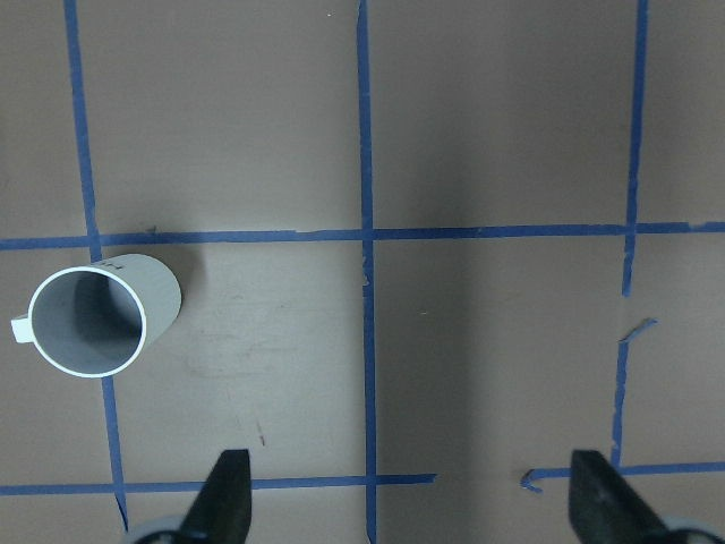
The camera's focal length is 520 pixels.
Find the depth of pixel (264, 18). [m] Somewhere near 0.431m.
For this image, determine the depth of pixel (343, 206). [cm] I'd estimate 46.0cm.
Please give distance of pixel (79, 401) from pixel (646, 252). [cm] ~53.7cm
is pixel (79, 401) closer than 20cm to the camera No
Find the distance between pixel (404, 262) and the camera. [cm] Looks like 47.1cm.
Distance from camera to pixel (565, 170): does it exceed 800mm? No
